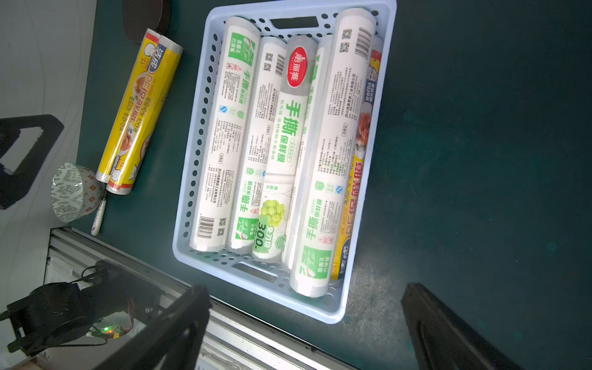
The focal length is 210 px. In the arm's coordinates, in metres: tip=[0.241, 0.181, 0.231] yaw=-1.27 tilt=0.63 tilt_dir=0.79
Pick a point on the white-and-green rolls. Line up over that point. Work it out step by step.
White-and-green rolls: pixel (275, 134)
Going straight down, the gripper lands at: (344, 239)
Offset right in the image: about -0.094 m
Offset up in the image: about 0.128 m
Image right, in the arm's axes = (cos(yaw), sin(yaw)) = (cos(-1.27), sin(-1.27)) = (0.296, -0.955)
Image up, in the arm's axes = (-sin(yaw), cos(yaw)) = (0.955, 0.296)
Move = offset right * image right + offset up * image up = -0.094 * (0.296, -0.955) + 0.128 * (0.955, 0.296) = (0.094, 0.128) m
Target = tip + move = (0.241, 0.181) + (0.094, 0.128) = (0.335, 0.309) m
Distance to move = sqrt(0.094^2 + 0.128^2) = 0.159 m
Lined up before moving (within 0.02 m)? 0.159 >= 0.02, so no
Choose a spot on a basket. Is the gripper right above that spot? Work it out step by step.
Basket: pixel (256, 278)
Going straight down, the gripper lands at: (344, 239)
Offset right in the image: about -0.111 m
Offset up in the image: about -0.051 m
Image right, in the arm's axes = (cos(yaw), sin(yaw)) = (cos(-1.27), sin(-1.27)) = (0.296, -0.955)
Image up, in the arm's axes = (-sin(yaw), cos(yaw)) = (0.955, 0.296)
Move = offset right * image right + offset up * image up = -0.111 * (0.296, -0.955) + (-0.051) * (0.955, 0.296) = (-0.082, 0.091) m
Target = tip + move = (0.241, 0.181) + (-0.082, 0.091) = (0.159, 0.272) m
Distance to move = sqrt((-0.082)^2 + 0.091^2) = 0.122 m
Lined up (within 0.02 m)? 0.122 >= 0.02, so no
